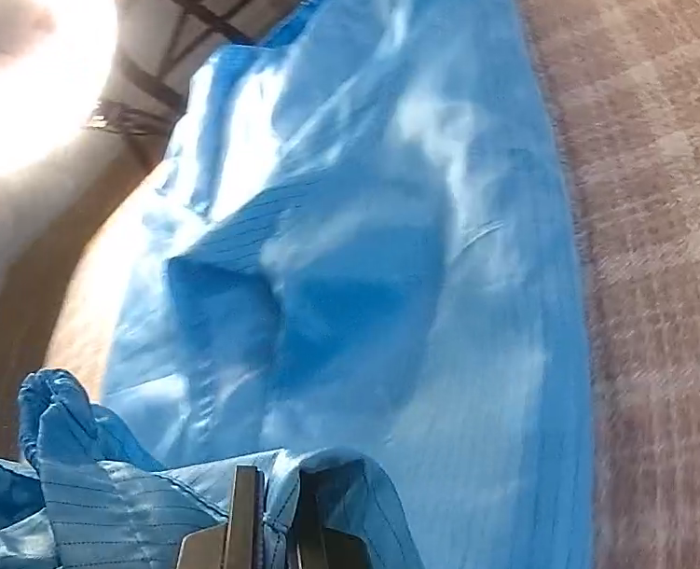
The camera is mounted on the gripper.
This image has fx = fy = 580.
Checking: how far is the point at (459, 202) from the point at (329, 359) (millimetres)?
71 millimeters
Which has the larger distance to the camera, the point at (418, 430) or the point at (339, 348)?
The point at (339, 348)
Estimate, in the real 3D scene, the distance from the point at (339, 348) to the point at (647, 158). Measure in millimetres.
123 millimeters
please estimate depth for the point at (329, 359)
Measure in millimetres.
204 millimeters
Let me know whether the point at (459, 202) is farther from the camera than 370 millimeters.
No
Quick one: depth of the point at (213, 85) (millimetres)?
398 millimeters
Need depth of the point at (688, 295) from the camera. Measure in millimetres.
134 millimeters
